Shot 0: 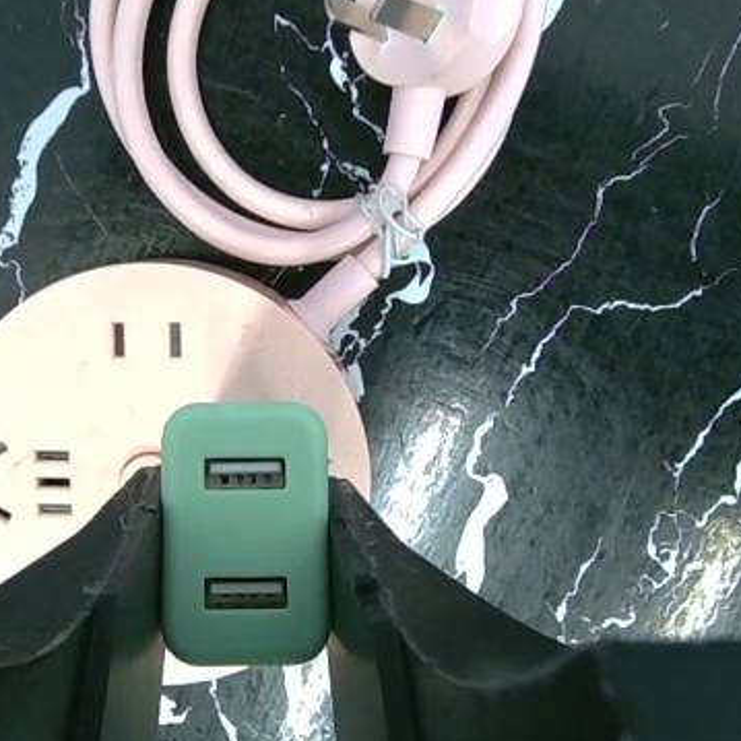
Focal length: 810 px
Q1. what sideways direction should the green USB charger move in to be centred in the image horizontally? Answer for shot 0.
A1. Right

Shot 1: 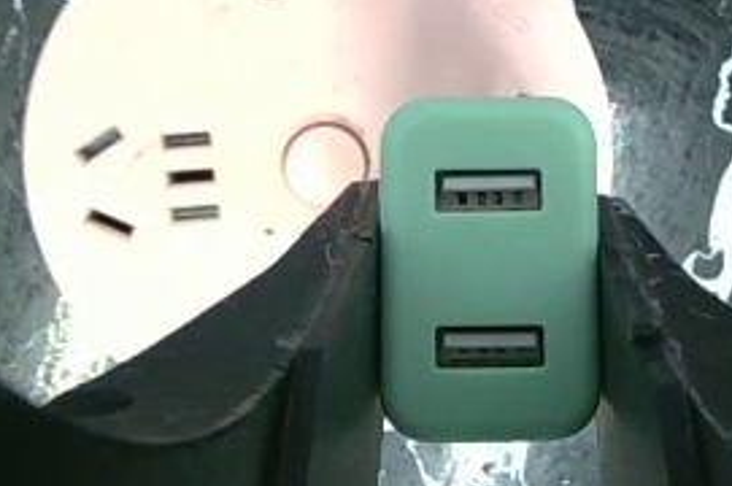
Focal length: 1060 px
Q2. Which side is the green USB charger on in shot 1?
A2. Right

